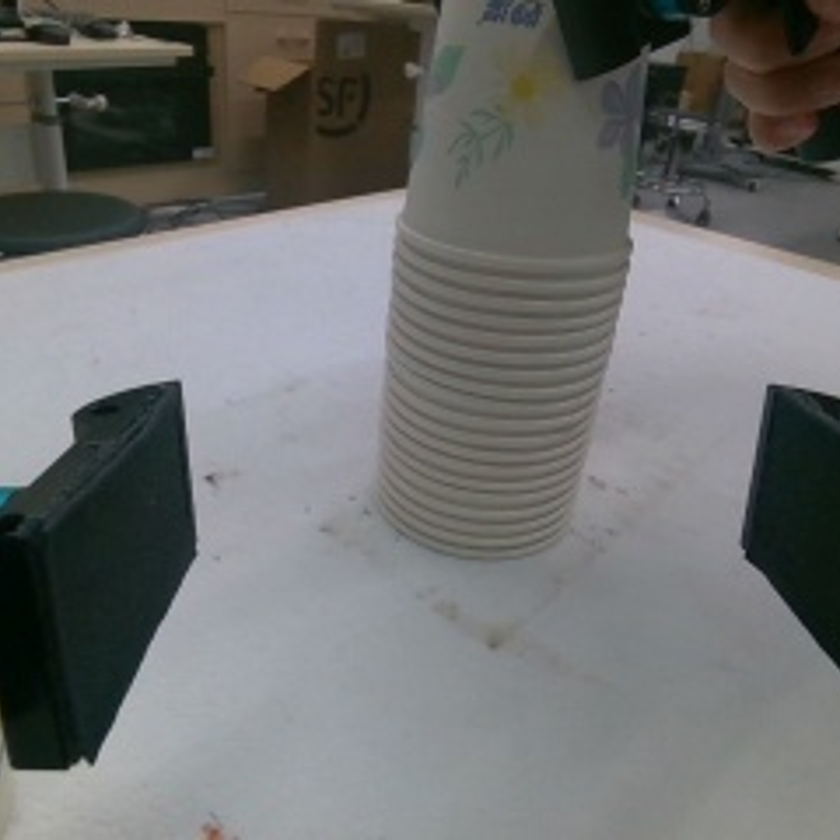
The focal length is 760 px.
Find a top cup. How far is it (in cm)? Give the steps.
Position in the image: (530, 148)
Endpoints: (423, 112), (634, 145)
Span in the image = sqrt((634 - 423)^2 + (145 - 112)^2) = 214 px
Actual span: about 5.7 cm
Distance from the camera = focal length * actual span / span in the image = 760 * 5.7 / 214 = 20.2 cm
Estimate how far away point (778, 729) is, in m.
0.200
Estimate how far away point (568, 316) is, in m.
0.212
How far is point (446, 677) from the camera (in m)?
0.207
